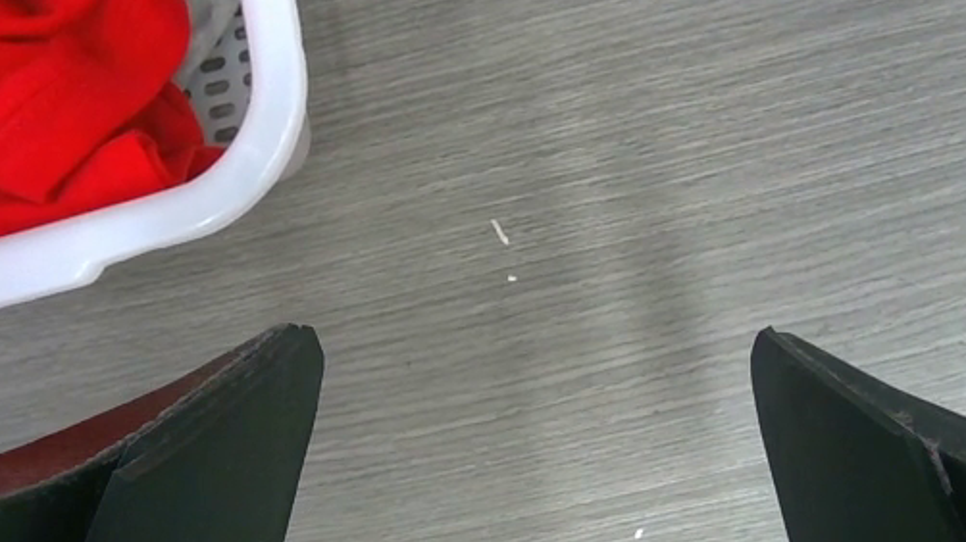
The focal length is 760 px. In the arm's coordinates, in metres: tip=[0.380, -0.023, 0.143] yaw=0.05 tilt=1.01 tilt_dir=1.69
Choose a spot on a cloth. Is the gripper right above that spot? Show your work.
Cloth: at (60, 10)
Spot straight below the gripper: (578, 350)
Offset right in the picture ≈ -0.144 m
Offset up in the picture ≈ 0.097 m
Picture right, in the arm's axes = (cos(yaw), sin(yaw)) = (cos(0.05), sin(0.05)) = (0.999, 0.050)
Picture up, in the arm's axes = (-sin(yaw), cos(yaw)) = (-0.050, 0.999)
Move = offset right × picture right + offset up × picture up = -0.144 × (0.999, 0.050) + 0.097 × (-0.050, 0.999) = (-0.149, 0.090) m
New position = tip + move = (0.380, -0.023) + (-0.149, 0.090) = (0.231, 0.067) m
Distance to move = √((-0.149)² + 0.090²) = 0.174 m
Lined up (within 0.02 m)? 0.174 ≥ 0.02, so no
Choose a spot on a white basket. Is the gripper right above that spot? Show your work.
White basket: at (64, 254)
Spot straight below the gripper: (578, 350)
Offset right in the picture ≈ -0.118 m
Offset up in the picture ≈ 0.023 m
Picture right, in the arm's axes = (cos(yaw), sin(yaw)) = (cos(0.05), sin(0.05)) = (0.999, 0.050)
Picture up, in the arm's axes = (-sin(yaw), cos(yaw)) = (-0.050, 0.999)
Move = offset right × picture right + offset up × picture up = -0.118 × (0.999, 0.050) + 0.023 × (-0.050, 0.999) = (-0.119, 0.017) m
New position = tip + move = (0.380, -0.023) + (-0.119, 0.017) = (0.261, -0.006) m
Distance to move = √((-0.119)² + 0.017²) = 0.120 m
Lined up (within 0.02 m)? 0.120 ≥ 0.02, so no
